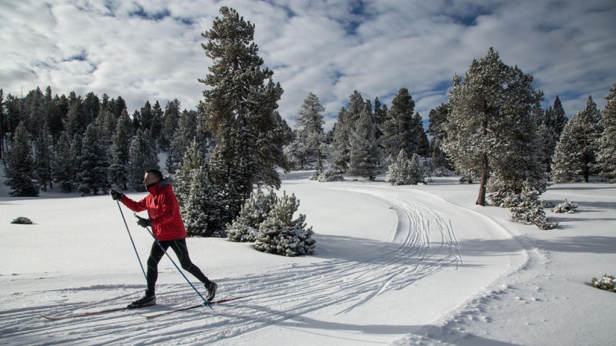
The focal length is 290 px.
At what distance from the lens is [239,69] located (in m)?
15.9

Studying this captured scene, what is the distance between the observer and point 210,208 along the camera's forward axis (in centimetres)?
1341

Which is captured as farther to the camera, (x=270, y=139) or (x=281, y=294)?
(x=270, y=139)

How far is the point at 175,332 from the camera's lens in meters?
4.06

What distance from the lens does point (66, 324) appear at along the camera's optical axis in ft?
13.5

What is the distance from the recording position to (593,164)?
42406mm

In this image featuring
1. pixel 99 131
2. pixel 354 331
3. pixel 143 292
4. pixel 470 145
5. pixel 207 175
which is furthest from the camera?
pixel 99 131

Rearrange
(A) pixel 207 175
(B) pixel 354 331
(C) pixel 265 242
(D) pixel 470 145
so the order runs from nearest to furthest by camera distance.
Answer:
(B) pixel 354 331
(C) pixel 265 242
(A) pixel 207 175
(D) pixel 470 145

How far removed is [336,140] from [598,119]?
133ft

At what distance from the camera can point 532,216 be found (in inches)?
634

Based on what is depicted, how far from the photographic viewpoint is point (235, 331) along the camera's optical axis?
421 cm

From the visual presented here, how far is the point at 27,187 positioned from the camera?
4469cm

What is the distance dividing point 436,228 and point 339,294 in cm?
1182

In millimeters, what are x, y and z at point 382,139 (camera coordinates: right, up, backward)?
(13695, 6118, -52344)

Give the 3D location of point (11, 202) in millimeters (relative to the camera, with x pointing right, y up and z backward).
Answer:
(-28818, -2889, -27703)

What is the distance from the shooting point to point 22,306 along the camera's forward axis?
4.50m

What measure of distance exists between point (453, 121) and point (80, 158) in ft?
187

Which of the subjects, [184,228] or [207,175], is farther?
[207,175]

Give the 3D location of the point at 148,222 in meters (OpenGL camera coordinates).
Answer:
(-2.77, -0.85, -4.95)

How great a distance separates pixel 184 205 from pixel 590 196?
104 feet

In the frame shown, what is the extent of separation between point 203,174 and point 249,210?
11.8 feet

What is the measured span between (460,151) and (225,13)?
18.7 meters

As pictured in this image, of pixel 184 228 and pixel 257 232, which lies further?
pixel 257 232
